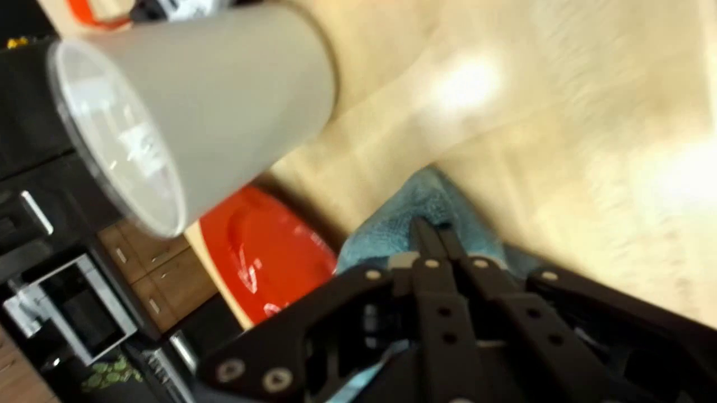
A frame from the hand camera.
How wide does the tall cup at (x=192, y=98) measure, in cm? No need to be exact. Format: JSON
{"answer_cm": 9}
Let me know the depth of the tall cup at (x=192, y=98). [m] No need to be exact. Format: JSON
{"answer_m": 0.18}
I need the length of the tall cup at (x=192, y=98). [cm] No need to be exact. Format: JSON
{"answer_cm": 15}
